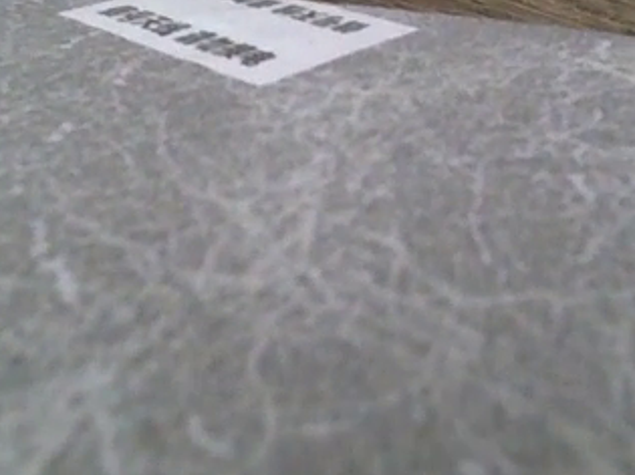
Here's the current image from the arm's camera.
> Is the surface at (313,71) more distant from the camera than 0.08 metres?
1) Yes
2) No
2)
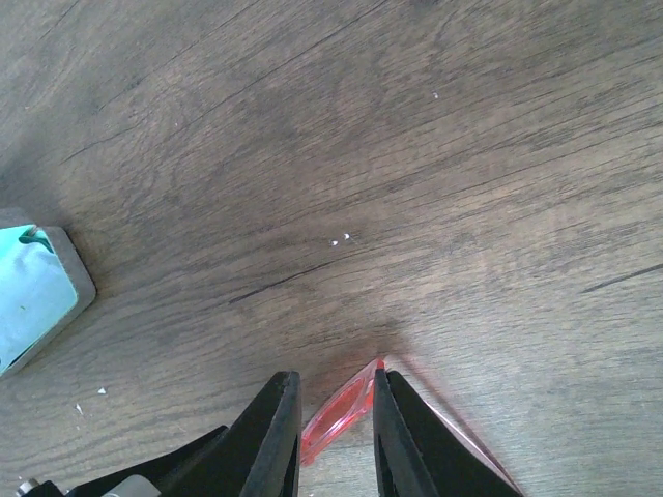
> Is the surface at (293,327) more distant from the camera than 0.2 metres?
1) Yes
2) No
1)
